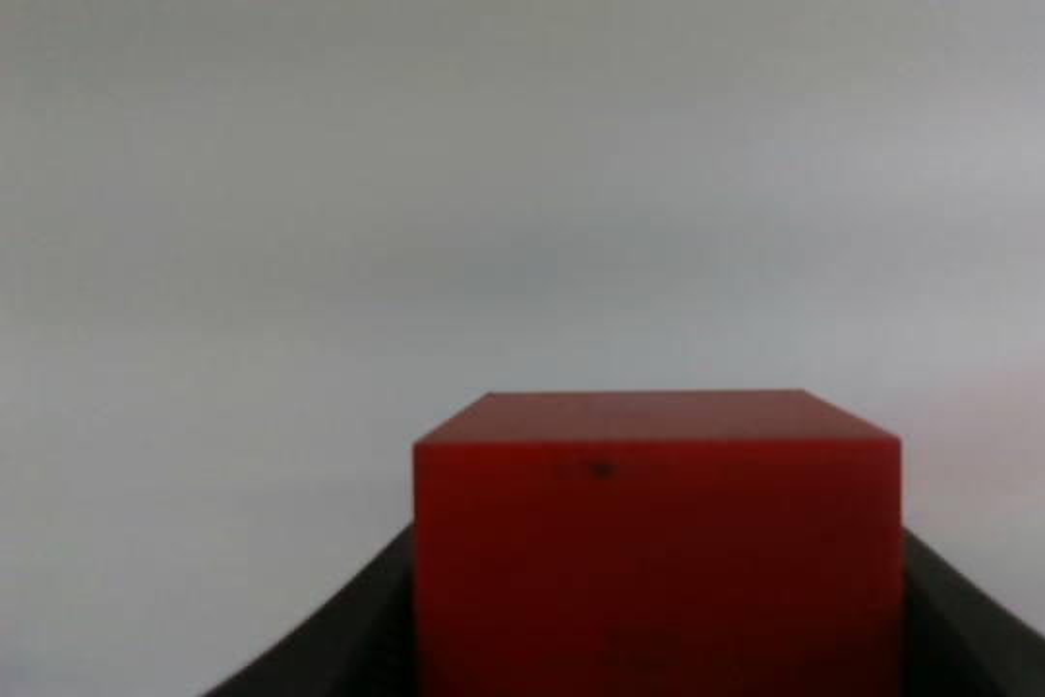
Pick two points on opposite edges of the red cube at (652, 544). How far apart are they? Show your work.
True span ≈ 5.4 cm
Edge pixels: (415, 544), (900, 544)
Span in pixels = 900 − 415 = 485 px
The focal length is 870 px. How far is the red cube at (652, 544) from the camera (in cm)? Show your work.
Distance from the camera = focal length × true span / span in pixels = 870 × 5.4 / 485 = 9.7 cm
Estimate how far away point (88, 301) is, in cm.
28.6
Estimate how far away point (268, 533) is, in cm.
27.3
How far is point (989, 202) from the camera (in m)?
0.247
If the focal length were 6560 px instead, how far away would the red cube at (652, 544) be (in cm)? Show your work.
Distance from the camera = focal length × true span / span in pixels = 6560 × 5.4 / 485 = 73.0 cm
